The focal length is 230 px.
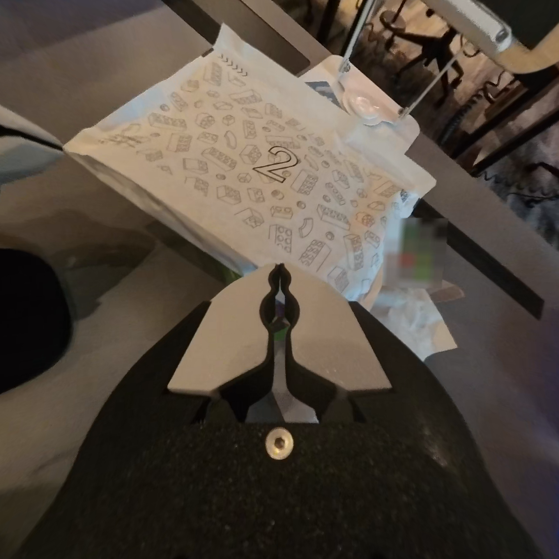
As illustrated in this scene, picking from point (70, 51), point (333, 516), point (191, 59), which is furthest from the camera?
point (191, 59)

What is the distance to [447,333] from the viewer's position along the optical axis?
240 mm

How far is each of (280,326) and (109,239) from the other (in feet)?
0.683

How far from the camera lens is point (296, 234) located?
16.8 cm

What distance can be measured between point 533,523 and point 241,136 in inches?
21.95

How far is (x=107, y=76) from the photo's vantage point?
31.0 cm

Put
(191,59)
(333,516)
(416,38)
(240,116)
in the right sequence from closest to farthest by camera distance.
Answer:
1. (333,516)
2. (240,116)
3. (191,59)
4. (416,38)

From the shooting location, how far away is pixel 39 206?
0.245 meters

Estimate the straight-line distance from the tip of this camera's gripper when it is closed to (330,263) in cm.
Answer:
4.4

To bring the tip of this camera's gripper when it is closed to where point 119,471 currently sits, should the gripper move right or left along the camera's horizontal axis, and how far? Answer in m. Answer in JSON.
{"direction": "left", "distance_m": 0.031}

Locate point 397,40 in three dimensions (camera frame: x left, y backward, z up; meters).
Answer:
(-0.962, -1.907, 1.940)

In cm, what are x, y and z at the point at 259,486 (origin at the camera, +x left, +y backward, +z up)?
(0.4, -4.4, -3.9)

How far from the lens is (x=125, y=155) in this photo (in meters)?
0.165

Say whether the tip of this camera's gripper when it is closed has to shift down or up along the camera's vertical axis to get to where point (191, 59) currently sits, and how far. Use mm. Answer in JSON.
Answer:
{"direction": "up", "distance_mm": 327}

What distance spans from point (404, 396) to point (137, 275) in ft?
0.880

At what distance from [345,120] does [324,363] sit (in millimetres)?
252

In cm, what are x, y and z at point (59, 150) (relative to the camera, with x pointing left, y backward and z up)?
(14.5, -15.5, 8.5)

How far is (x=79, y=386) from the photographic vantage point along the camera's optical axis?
213mm

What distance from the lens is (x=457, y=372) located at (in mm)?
325

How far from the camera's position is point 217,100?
21.3 cm

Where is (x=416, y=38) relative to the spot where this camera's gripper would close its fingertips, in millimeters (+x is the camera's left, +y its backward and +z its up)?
(-1001, -1567, 1751)

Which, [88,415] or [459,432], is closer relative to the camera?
[459,432]

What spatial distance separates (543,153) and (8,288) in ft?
10.821

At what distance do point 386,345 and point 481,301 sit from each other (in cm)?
41.4

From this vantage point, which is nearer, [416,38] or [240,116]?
[240,116]

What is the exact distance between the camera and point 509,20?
0.266 meters

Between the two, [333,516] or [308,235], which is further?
[308,235]
